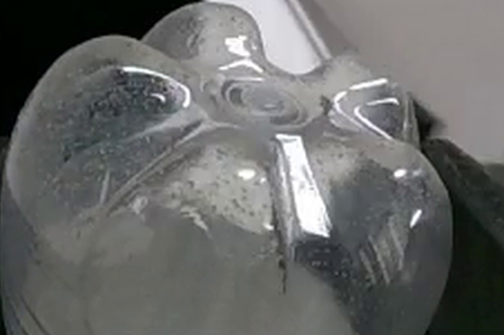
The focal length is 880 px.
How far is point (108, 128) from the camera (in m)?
0.11
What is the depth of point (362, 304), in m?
0.11
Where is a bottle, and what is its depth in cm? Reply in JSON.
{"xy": [224, 224], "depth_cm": 10.1}
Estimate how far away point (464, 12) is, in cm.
92.9
